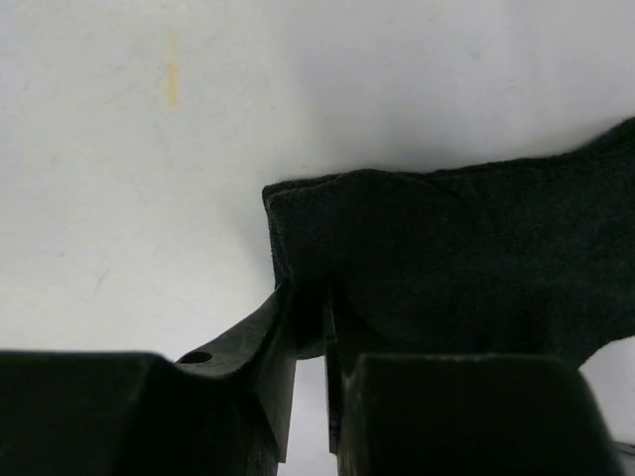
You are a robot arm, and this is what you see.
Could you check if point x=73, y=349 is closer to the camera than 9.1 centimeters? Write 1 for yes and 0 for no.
0
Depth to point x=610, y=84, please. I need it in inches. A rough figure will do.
4 inches
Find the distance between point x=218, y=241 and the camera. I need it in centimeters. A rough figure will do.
14 centimeters
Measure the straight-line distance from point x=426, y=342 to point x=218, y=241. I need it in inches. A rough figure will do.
4 inches
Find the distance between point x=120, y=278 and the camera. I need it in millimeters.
160 millimeters
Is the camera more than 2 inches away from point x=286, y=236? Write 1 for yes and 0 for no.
1
